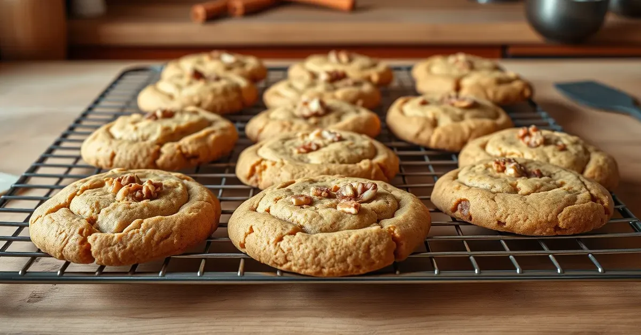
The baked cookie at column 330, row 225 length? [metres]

~0.085 m

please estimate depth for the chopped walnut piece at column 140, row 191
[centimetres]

~40.5 cm

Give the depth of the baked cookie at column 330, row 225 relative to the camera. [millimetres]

~382 mm

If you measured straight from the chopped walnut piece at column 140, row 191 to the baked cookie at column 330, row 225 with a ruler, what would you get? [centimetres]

~8.9 cm

